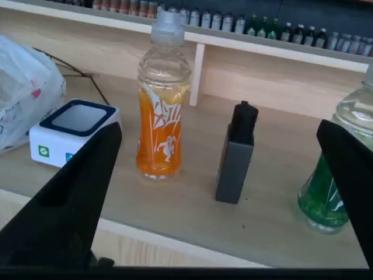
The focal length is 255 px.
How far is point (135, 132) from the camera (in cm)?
49.3
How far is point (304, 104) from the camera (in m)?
0.649
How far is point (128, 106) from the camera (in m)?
0.585
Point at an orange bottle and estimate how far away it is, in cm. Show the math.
Pixel: (162, 101)
Endpoints: (138, 93), (186, 94)
Apparent size = √((186 − 138)² + (94 − 93)²) = 48 px
True size ≈ 6.0 cm
Distance = focal length × true size ÷ apparent size = 255 × 6.0 ÷ 48 = 31.9 cm
